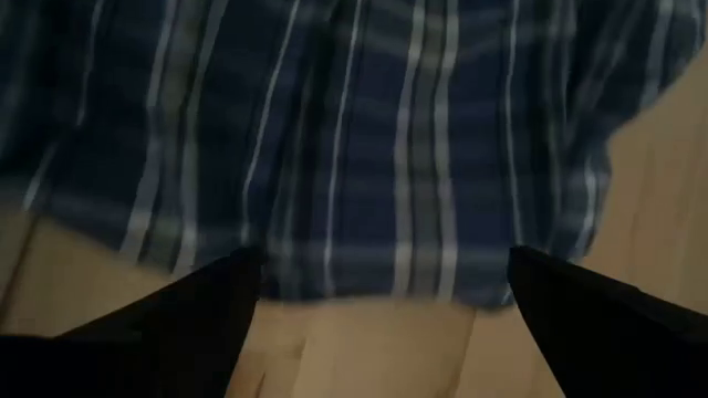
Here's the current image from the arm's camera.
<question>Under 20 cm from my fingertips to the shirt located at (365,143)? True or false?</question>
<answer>True</answer>
